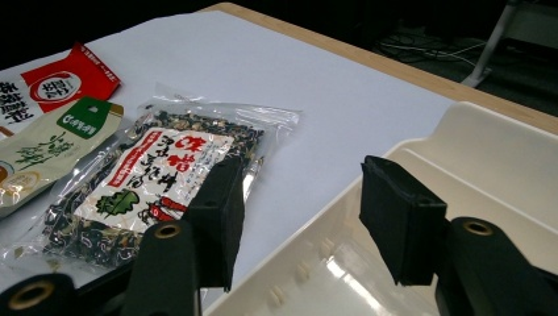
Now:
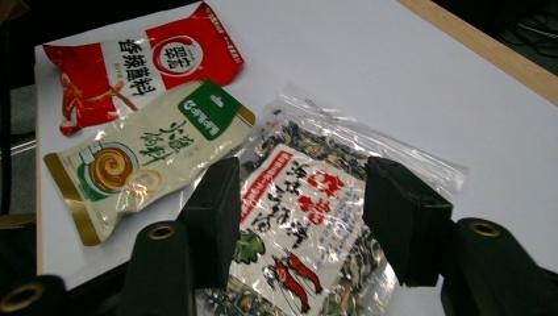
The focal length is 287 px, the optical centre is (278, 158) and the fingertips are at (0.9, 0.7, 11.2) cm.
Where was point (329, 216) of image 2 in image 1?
[194, 164]
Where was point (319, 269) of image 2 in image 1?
[187, 201]
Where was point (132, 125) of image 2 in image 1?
[8, 147]
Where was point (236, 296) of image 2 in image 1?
[114, 240]
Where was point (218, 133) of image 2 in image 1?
[95, 131]
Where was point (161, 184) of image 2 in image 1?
[39, 181]
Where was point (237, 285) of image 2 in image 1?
[115, 230]
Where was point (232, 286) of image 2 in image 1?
[110, 233]
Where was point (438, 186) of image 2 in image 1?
[280, 125]
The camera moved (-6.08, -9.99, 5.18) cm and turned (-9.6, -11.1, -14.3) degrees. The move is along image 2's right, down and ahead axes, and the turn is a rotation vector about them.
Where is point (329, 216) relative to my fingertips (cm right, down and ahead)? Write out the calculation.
Same point in image 1: (194, 164)
Lens distortion: small
Corrected for the turn = (194, 164) rotated by (9.6, 11.1, 14.3) degrees = (258, 103)
Parallax in y = 103 - 216 = -113 px
Pixels from centre = 103 - 158 = -55 px
Depth = (focal length × move down - pixels from centre × move ahead) / parallax = (287 × (-9.99) - (-55) × 5.18) / (-113) = (-2867.13 - (-284.9)) / (-113) = -2582.23 / (-113) = 22.9 cm
Right of the camera = (x - centre x) × depth / focal length = (329 - 278) × 22.9 / 287 = 4.1 cm
Down from the camera = (y - centre y) × depth / focal length = (216 - 158) × 22.9 / 287 = 4.6 cm
Offset = (right, down, depth) - fingertips = (4.1, 4.6, 22.9) - (0.9, 0.7, 11.2) = (3.2, 3.9, 11.7) cm
Is that point where the fingertips would close? no
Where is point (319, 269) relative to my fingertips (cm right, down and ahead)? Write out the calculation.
Same point in image 1: (187, 201)
Lens distortion: small
Corrected for the turn = (187, 201) rotated by (9.6, 11.1, 14.3) degrees = (244, 136)
Parallax in y = 136 - 269 = -133 px
Pixels from centre = 136 - 158 = -22 px
Depth = (focal length × move down - pixels from centre × move ahead) / parallax = (287 × (-9.99) - (-22) × 5.18) / (-133) = (-2867.13 - (-113.96)) / (-133) = -2753.17 / (-133) = 20.7 cm
Right of the camera = (x - centre x) × depth / focal length = (319 - 278) × 20.7 / 287 = 3.0 cm
Down from the camera = (y - centre y) × depth / focal length = (269 - 158) × 20.7 / 287 = 8.0 cm
Offset = (right, down, depth) - fingertips = (3.0, 8.0, 20.7) - (0.9, 0.7, 11.2) = (2.1, 7.3, 9.5) cm
Is that point where the fingertips would close? no
